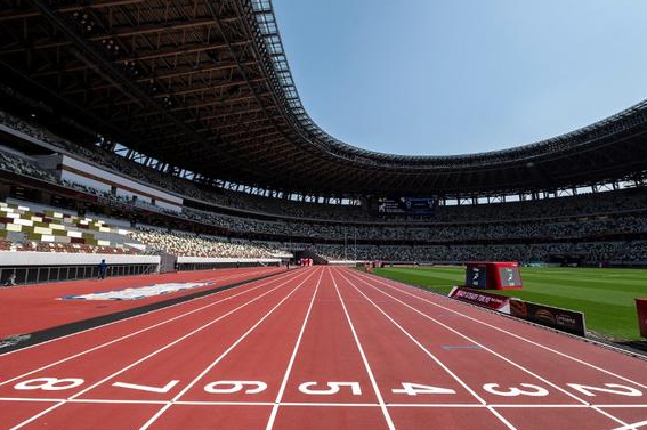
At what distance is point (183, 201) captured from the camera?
57077 mm

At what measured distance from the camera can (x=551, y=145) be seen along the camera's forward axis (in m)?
56.0

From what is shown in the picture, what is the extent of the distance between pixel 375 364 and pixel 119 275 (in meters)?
31.8

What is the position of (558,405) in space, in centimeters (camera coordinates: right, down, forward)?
(387, 313, 572)

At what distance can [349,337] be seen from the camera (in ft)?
33.9

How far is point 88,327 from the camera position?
35.9 feet

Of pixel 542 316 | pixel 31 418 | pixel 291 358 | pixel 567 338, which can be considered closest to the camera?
pixel 31 418

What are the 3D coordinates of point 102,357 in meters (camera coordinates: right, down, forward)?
(-4.99, 3.22, 8.06)

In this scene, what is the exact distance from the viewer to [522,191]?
75489 millimetres

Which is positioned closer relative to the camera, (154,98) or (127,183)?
(154,98)

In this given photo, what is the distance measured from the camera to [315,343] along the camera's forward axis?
31.0ft

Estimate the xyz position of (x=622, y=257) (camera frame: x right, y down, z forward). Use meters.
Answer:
(46.19, 6.51, 52.86)

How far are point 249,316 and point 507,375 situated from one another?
9.14 m

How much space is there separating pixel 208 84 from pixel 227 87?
1842 millimetres

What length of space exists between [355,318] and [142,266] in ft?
96.7

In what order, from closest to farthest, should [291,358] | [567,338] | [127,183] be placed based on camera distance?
[291,358] < [567,338] < [127,183]

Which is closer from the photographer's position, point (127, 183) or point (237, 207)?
point (127, 183)

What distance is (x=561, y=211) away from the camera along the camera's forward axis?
67.7 metres

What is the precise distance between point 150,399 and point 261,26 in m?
27.7

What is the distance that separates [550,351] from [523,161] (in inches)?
2385

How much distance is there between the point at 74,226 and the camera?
31366 millimetres

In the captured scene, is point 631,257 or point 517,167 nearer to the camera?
point 631,257

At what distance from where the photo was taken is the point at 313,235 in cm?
7947
